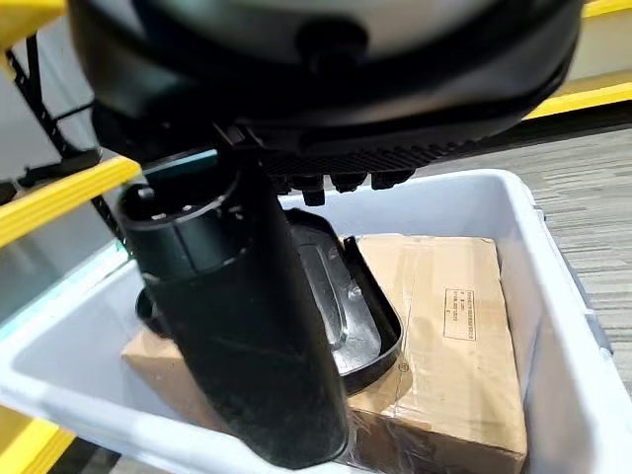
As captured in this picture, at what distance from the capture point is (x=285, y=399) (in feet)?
0.252

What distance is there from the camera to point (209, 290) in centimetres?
5.9

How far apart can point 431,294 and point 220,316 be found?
0.314m

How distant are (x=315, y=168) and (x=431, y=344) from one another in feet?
0.891

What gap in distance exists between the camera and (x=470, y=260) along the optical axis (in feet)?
1.192

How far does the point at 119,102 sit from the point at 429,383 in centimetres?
29.1

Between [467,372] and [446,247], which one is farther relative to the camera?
[446,247]

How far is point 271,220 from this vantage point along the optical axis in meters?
0.065

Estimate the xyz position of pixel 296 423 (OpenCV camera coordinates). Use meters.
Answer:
(-0.005, 0.049, 0.082)

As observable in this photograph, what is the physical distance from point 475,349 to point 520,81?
28.5 cm

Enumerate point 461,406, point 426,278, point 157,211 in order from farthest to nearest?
point 426,278 → point 461,406 → point 157,211

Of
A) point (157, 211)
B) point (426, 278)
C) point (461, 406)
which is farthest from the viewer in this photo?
point (426, 278)

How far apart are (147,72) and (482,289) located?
0.358 metres

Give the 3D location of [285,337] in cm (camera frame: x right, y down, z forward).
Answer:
(-0.7, 2.2, 7.0)

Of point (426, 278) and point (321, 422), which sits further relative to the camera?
point (426, 278)

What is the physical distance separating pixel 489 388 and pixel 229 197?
0.282 m

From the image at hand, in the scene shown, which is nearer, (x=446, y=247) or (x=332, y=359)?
(x=332, y=359)

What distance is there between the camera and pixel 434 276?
356 mm

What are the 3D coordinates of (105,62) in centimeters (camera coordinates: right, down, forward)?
(-3.2, -2.8, 4.6)

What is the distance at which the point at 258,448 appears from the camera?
0.088 meters

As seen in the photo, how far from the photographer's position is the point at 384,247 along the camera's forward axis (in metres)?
0.413

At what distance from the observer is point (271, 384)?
74mm

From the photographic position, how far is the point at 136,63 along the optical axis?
4.5 cm
